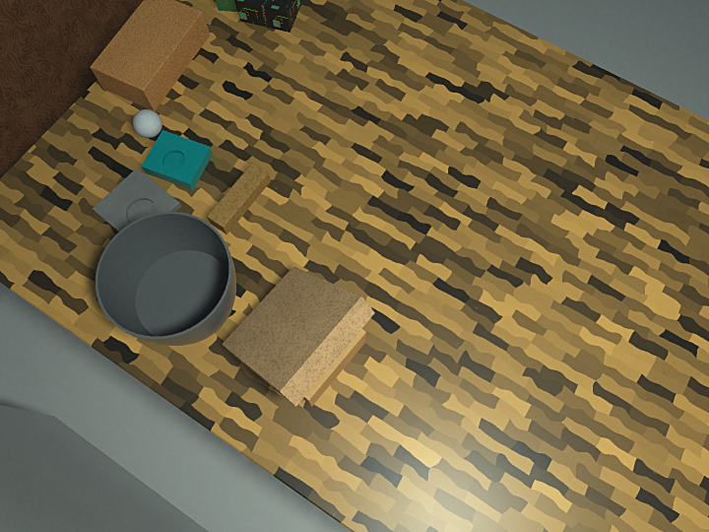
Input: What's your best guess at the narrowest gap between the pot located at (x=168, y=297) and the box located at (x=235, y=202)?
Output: About 3.0 centimetres
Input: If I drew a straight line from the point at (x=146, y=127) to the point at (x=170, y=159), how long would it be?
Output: About 5.8 centimetres
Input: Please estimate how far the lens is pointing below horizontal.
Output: About 70°
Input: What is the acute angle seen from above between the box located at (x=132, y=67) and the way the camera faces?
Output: About 25°
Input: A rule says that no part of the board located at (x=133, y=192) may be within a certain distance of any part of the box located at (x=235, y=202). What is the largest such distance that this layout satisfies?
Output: About 5.4 centimetres
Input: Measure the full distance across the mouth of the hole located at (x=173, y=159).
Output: About 3.4 centimetres
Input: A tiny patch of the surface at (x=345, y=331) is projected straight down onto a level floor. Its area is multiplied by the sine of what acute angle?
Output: About 41°
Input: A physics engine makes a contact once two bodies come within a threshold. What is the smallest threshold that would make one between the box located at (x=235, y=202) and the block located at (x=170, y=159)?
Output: About 5.7 centimetres
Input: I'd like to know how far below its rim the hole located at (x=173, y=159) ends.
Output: About 0.7 centimetres
